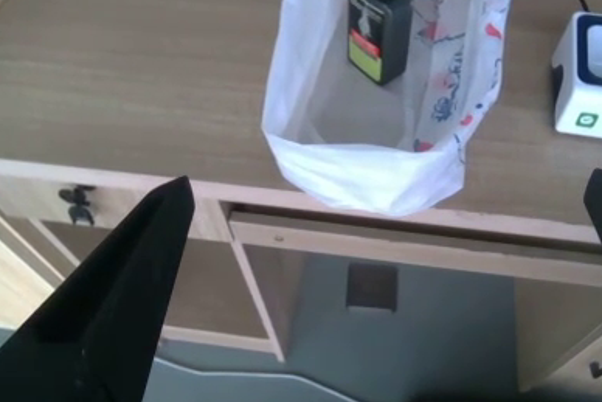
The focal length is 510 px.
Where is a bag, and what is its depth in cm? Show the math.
Position in the image: (363, 179)
Endpoints: (274, 45), (500, 80)
Span in pixels = √((500 − 274)² + (80 − 45)²) = 229 px
Physical span ≈ 18.3 cm
Distance from the camera = focal length × physical span ÷ span in pixels = 510 × 18.3 ÷ 229 = 40.8 cm
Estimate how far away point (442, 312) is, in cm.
110.9
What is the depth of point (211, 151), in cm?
47.2
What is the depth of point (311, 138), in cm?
45.7
